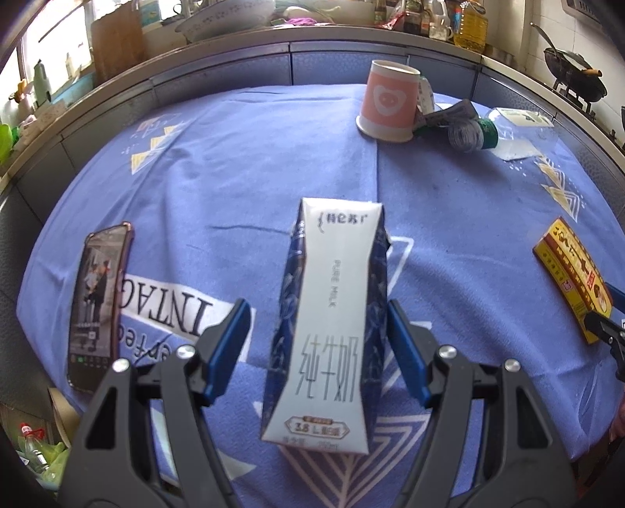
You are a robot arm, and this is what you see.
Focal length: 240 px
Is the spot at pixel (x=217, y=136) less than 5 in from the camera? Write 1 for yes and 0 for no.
0
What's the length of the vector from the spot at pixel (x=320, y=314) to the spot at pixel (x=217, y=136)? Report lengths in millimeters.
Best guess: 275 mm.
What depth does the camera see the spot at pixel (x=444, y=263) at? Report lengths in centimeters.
16 cm.
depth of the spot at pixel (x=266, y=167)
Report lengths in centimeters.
Estimated at 22 cm.
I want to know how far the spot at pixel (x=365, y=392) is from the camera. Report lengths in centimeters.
Maybe 8 cm.
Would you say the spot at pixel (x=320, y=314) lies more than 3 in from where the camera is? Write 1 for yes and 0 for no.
1
